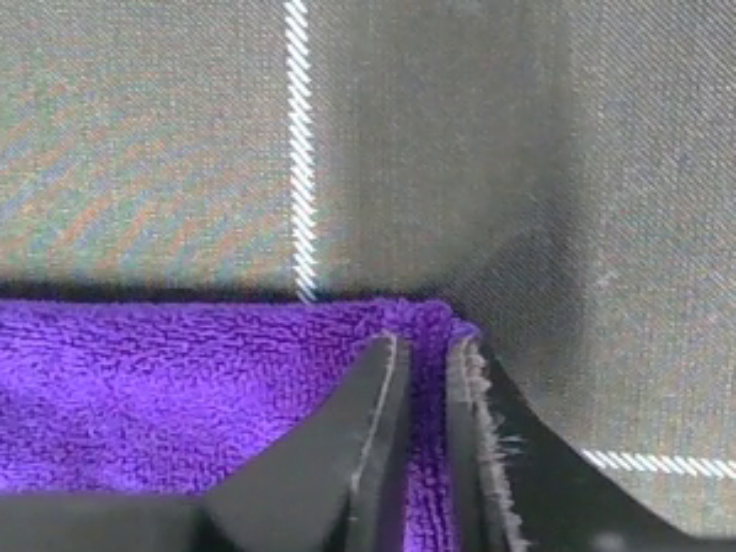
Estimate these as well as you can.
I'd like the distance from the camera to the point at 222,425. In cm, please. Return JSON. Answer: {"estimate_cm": 16.2}
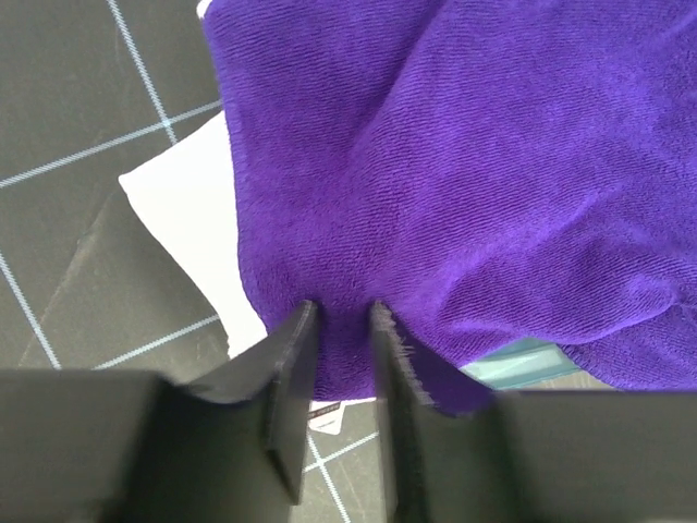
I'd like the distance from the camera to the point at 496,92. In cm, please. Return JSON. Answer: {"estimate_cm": 15.5}
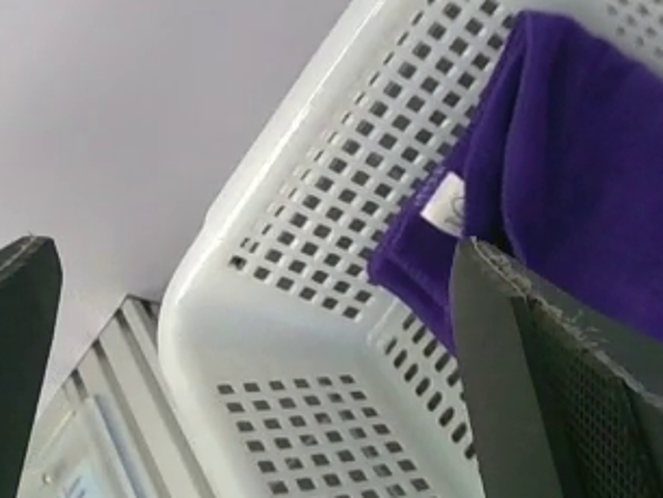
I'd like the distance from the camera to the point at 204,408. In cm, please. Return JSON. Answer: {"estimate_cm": 35.9}
